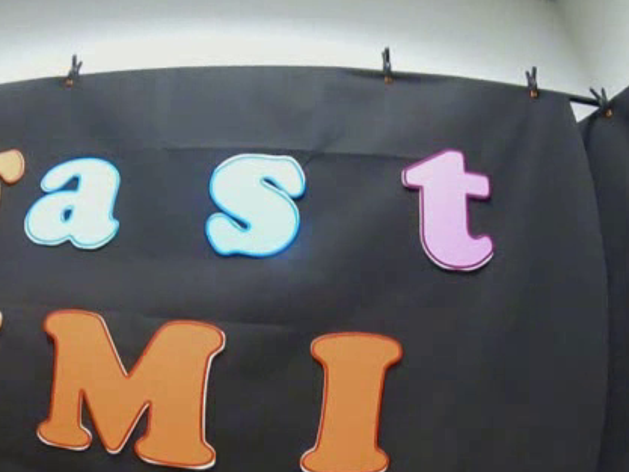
From where this photo was taken, how far away is the surface at x=23, y=439 in cm?
About 70.6 cm.

Which sits in front relative to the camera, the surface at x=38, y=205 or the surface at x=554, y=27?
The surface at x=38, y=205.

What depth would a depth sensor at the camera report for the surface at x=623, y=236 in cm?
About 87.6 cm.

Please tell me the depth of the surface at x=135, y=115 as seen from the camera. Measure in cm.
About 96.3 cm.

Say whether the surface at x=225, y=299 is located less than 200 cm from the camera that shot this.
Yes.

how far away is the surface at x=370, y=180 from the camera in this shot
Measure in cm.
About 91.9 cm.

